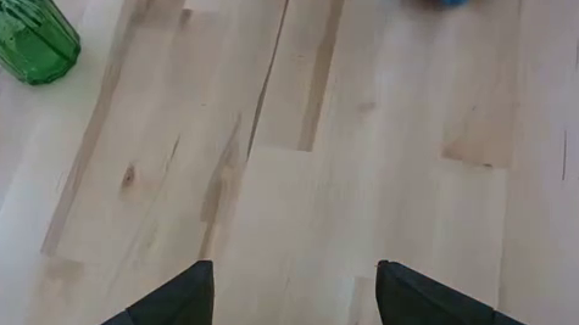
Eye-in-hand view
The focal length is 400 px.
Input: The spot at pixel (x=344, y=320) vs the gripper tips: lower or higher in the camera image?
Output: lower
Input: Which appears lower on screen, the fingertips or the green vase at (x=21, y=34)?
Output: the fingertips
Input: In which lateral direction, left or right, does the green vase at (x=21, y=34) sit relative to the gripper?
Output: left
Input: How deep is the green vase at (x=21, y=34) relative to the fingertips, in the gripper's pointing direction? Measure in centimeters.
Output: 21.3 centimeters
